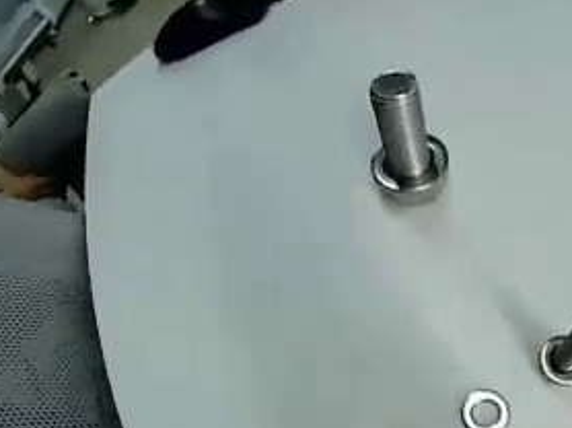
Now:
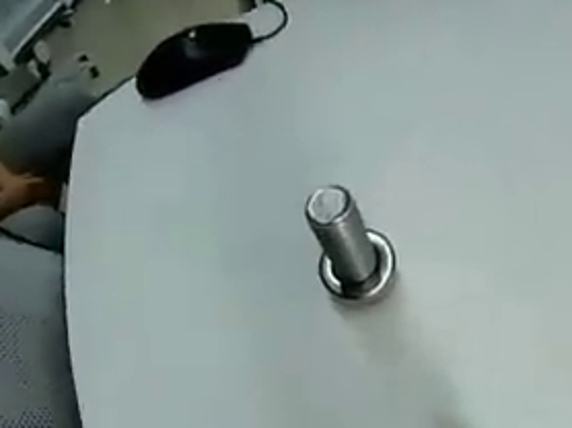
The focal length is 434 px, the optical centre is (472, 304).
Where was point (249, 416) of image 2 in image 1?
[297, 330]
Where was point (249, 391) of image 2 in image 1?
[296, 305]
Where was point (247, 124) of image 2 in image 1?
[275, 68]
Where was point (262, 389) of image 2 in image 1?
[310, 301]
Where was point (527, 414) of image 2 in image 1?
out of view
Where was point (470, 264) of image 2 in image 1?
[517, 164]
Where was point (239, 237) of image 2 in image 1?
[277, 162]
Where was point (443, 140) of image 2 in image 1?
[475, 65]
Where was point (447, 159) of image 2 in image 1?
[481, 79]
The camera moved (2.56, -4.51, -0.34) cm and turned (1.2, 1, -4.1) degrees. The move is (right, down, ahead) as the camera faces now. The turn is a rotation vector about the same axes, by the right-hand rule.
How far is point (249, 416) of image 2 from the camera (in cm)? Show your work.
Match in image 1: (297, 330)
Lens distortion: too large to triangulate
Estimated depth ≈ 18.8 cm
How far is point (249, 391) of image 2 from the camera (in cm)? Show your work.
Match in image 1: (296, 305)
Lens distortion: too large to triangulate
Estimated depth ≈ 19.2 cm
